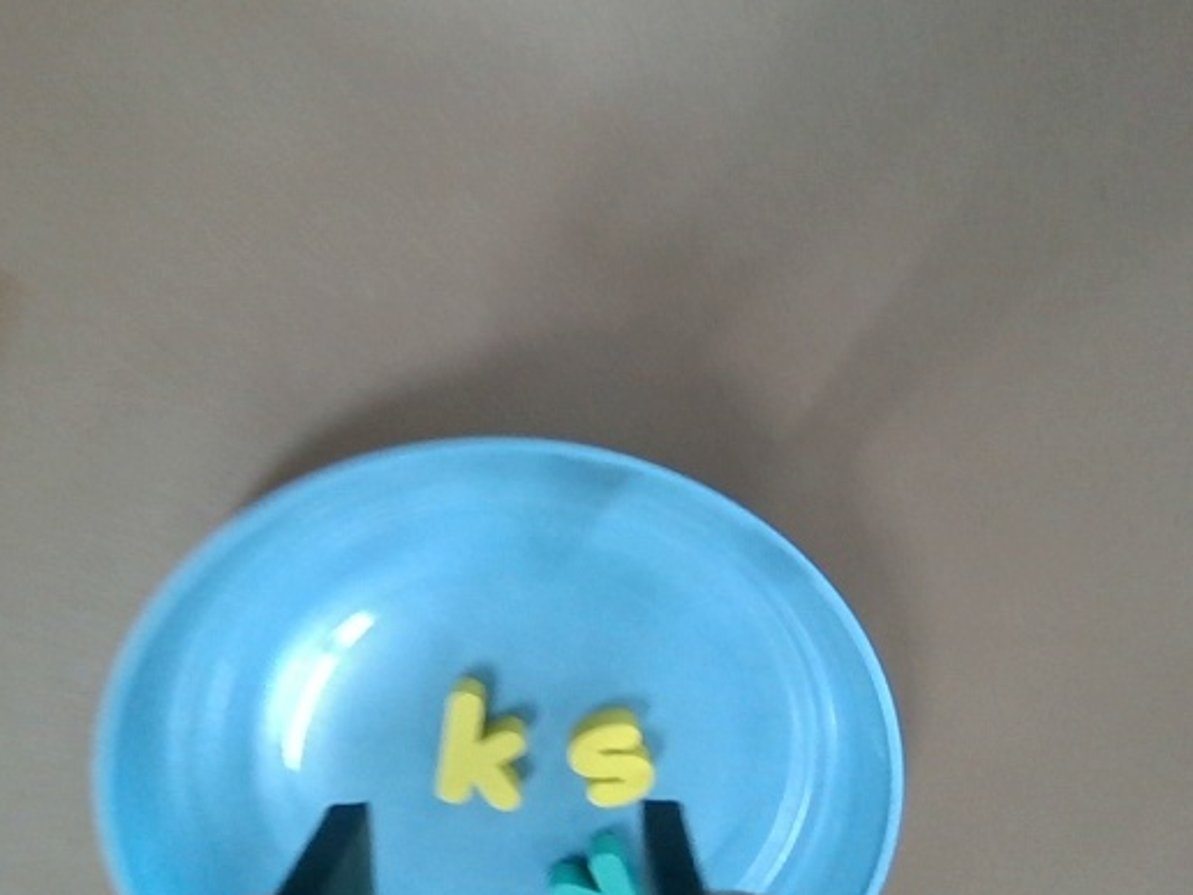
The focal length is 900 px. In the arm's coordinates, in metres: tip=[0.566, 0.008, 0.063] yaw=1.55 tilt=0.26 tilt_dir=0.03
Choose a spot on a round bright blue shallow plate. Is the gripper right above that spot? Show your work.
Round bright blue shallow plate: at (509, 708)
Going straight down, the gripper lands at: (517, 662)
Error right in the picture ≈ -0.003 m
Error up in the picture ≈ -0.013 m
Picture right, in the arm's axes = (cos(yaw), sin(yaw)) = (cos(1.55), sin(1.55)) = (0.021, 1.000)
Picture up, in the arm's axes = (-sin(yaw), cos(yaw)) = (-1.000, 0.021)
Move = error right · picture right + error up · picture up = -0.003 · (0.021, 1.000) + (-0.013) · (-1.000, 0.021) = (0.013, -0.003) m
Target = tip + move = (0.566, 0.008) + (0.013, -0.003) = (0.579, 0.005) m
Distance to move = √(0.013² + (-0.003)²) = 0.013 m
Lined up (within 0.02 m)? 0.013 < 0.02, so yes
